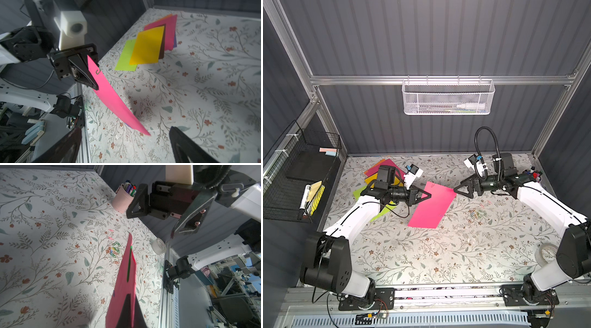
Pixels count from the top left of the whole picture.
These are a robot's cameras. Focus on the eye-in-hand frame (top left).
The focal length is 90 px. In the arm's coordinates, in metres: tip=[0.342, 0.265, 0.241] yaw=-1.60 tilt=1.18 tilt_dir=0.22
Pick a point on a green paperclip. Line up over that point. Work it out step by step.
Green paperclip: pixel (97, 71)
Where the gripper would land: (168, 146)
Gap right in the image ≈ -0.052 m
Gap up in the image ≈ 0.091 m
Image right, in the arm's axes = (cos(yaw), sin(yaw)) = (cos(-1.60), sin(-1.60)) = (-0.029, -1.000)
Image up, in the arm's axes = (-sin(yaw), cos(yaw)) = (1.000, -0.029)
Move = gap right × image right + gap up × image up = -0.052 × (-0.029, -1.000) + 0.091 × (1.000, -0.029) = (0.093, 0.049) m
New position = tip + move = (0.342, 0.265) + (0.093, 0.049) = (0.435, 0.314) m
Length of the move = √(0.093² + 0.049²) = 0.105 m
Lined up already (within 0.02 m)? 0.105 ≥ 0.02, so no
